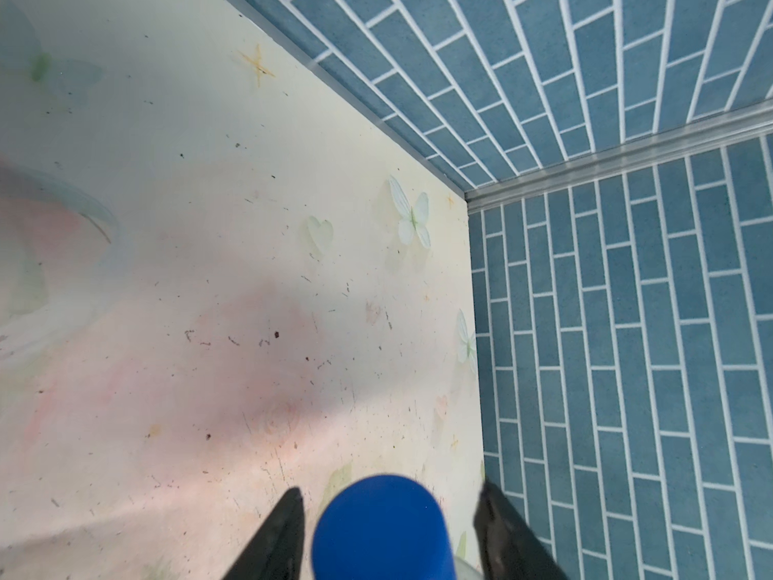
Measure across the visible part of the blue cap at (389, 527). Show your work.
True size ≈ 2.8 cm
Endpoints: (316, 527), (445, 527)
Size in the image = 445 - 316 = 129 px
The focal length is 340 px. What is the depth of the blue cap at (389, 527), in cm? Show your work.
Depth = focal length * true size / size in the image = 340 * 2.8 / 129 = 7.4 cm
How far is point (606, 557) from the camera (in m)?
0.551
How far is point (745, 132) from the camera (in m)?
0.496
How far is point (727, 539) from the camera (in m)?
0.475
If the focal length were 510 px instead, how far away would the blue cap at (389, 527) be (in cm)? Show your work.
Depth = focal length * true size / size in the image = 510 * 2.8 / 129 = 11.1 cm
